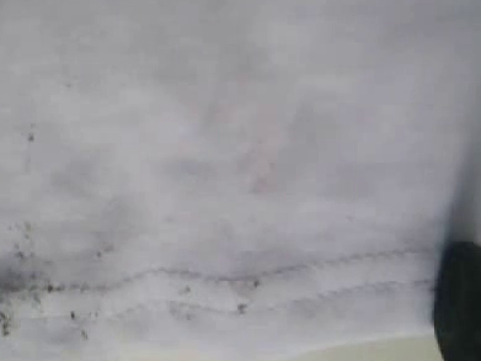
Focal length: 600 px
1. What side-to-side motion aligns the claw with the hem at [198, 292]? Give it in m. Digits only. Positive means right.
-0.001
